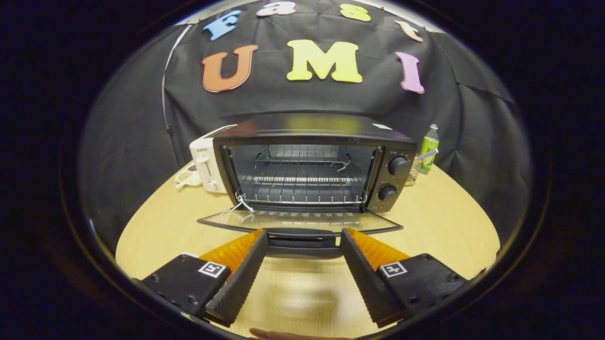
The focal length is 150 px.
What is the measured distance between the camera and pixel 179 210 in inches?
11.39

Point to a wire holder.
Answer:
(415, 167)

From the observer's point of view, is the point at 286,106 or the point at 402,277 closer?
the point at 402,277

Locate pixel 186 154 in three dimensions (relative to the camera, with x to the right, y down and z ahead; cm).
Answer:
(-61.0, -13.0, 60.9)

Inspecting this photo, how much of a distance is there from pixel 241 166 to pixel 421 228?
40.1cm

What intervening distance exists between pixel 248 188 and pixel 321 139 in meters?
0.184

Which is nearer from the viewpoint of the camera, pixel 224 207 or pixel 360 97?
pixel 224 207

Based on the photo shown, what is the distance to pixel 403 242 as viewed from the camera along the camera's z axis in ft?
0.757

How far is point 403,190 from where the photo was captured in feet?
1.229

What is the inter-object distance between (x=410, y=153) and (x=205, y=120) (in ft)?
2.461

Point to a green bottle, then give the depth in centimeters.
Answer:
[428,147], 38.0 centimeters

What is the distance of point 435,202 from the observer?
316 mm

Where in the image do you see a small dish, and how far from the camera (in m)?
(188, 177), 0.390 m

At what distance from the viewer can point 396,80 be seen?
47.4 cm

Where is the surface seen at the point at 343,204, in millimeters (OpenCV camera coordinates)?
(71, 62, 286)

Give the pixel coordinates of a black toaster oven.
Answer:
(315, 160)

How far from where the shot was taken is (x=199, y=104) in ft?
1.651

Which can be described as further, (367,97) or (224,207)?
(367,97)

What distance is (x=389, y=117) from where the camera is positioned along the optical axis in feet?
1.880

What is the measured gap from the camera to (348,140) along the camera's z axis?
0.197 meters

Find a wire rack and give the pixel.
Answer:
(300,186)

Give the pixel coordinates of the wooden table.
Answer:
[439,221]

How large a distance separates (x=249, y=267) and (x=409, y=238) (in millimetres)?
296
